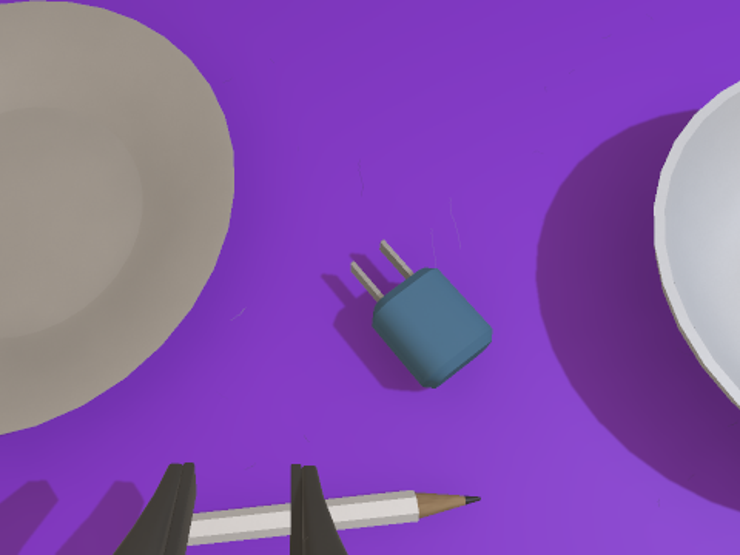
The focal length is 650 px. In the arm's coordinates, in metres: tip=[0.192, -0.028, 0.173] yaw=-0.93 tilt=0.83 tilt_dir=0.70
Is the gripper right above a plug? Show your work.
Plug: at (426, 322)
Where the gripper would land if lowered straight down: (274, 494)
Offset right in the image ≈ 0.048 m
Offset up in the image ≈ 0.049 m
Image right, in the arm's axes = (cos(yaw), sin(yaw)) = (cos(-0.93), sin(-0.93)) = (0.598, -0.802)
Image up, in the arm's axes = (-sin(yaw), cos(yaw)) = (0.802, 0.598)
Move = offset right × image right + offset up × image up = 0.048 × (0.598, -0.802) + 0.049 × (0.802, 0.598) = (0.068, -0.009) m
New position = tip + move = (0.192, -0.028) + (0.068, -0.009) = (0.260, -0.037) m
Length of the move = √(0.068² + (-0.009)²) = 0.069 m
Lined up (within 0.02 m)? 0.069 ≥ 0.02, so no
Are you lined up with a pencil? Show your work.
Pencil: at (341, 511)
Where the gripper would land if lowered straight down: (274, 494)
Offset right in the image ≈ 0.021 m
Offset up in the image ≈ -0.005 m
Image right, in the arm's axes = (cos(yaw), sin(yaw)) = (cos(-0.93), sin(-0.93)) = (0.598, -0.802)
Image up, in the arm's axes = (-sin(yaw), cos(yaw)) = (0.802, 0.598)
Move = offset right × image right + offset up × image up = 0.021 × (0.598, -0.802) + (-0.005) × (0.802, 0.598) = (0.009, -0.020) m
New position = tip + move = (0.192, -0.028) + (0.009, -0.020) = (0.201, -0.048) m
Length of the move = √(0.009² + (-0.020)²) = 0.022 m
Lined up (within 0.02 m)? 0.022 ≥ 0.02, so no
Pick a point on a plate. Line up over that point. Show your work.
Plate: at (0, 219)
Where the gripper would land if lowered straight down: (274, 494)
Offset right in the image ≈ -0.105 m
Offset up in the image ≈ 0.097 m
Image right, in the arm's axes = (cos(yaw), sin(yaw)) = (cos(-0.93), sin(-0.93)) = (0.598, -0.802)
Image up, in the arm's axes = (-sin(yaw), cos(yaw)) = (0.802, 0.598)
Move = offset right × image right + offset up × image up = -0.105 × (0.598, -0.802) + 0.097 × (0.802, 0.598) = (0.015, 0.142) m
New position = tip + move = (0.192, -0.028) + (0.015, 0.142) = (0.207, 0.114) m
Length of the move = √(0.015² + 0.142²) = 0.143 m
Lined up to begin with (within 0.02 m)? 0.143 ≥ 0.02, so no
